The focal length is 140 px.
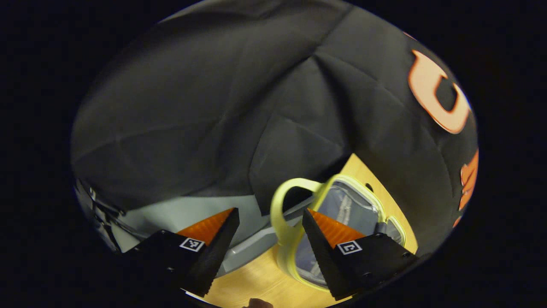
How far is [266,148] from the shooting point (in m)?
0.522

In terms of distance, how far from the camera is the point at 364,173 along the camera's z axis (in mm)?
417

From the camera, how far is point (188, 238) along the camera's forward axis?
0.208 ft

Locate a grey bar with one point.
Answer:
[252,246]

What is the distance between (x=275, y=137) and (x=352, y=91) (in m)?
0.329

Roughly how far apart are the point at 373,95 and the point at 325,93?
0.525 feet

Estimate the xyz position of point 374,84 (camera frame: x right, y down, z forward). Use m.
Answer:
(0.299, -0.242, 0.263)

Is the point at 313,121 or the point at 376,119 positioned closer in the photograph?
the point at 376,119

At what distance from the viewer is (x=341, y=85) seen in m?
0.341

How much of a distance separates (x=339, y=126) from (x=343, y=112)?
0.202 ft

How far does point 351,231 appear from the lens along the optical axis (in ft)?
0.274

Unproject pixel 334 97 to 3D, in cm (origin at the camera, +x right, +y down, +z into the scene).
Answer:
(20.3, -22.0, 38.1)

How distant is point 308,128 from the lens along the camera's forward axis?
18.23 inches

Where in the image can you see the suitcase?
[348,205]

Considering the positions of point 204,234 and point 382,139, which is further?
point 382,139

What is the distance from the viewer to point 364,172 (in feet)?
1.375

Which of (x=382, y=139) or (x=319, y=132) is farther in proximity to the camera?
(x=319, y=132)

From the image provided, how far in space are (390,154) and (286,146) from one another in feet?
1.276

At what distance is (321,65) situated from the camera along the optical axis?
1.061 feet
